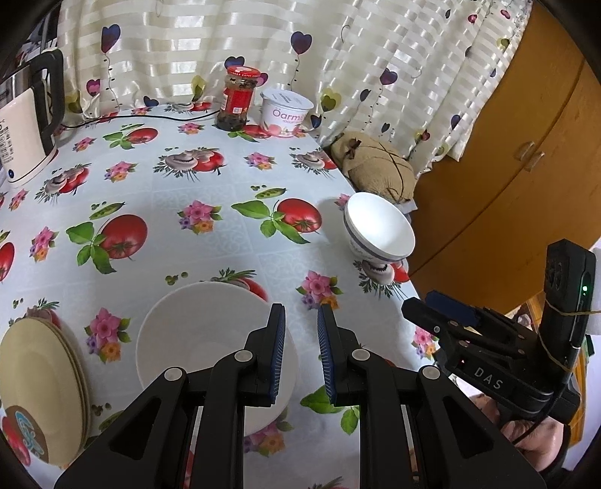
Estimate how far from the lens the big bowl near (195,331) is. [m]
Maybe 0.151 metres.
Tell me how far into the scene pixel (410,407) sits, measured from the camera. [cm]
Looks like 6.0 centimetres.
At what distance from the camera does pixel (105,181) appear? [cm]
24.7 centimetres.
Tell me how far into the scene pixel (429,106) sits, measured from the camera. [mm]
That's 623 millimetres.
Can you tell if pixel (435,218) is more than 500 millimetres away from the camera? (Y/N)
Y.
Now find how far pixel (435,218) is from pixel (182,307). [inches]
roughly 40.0 inches
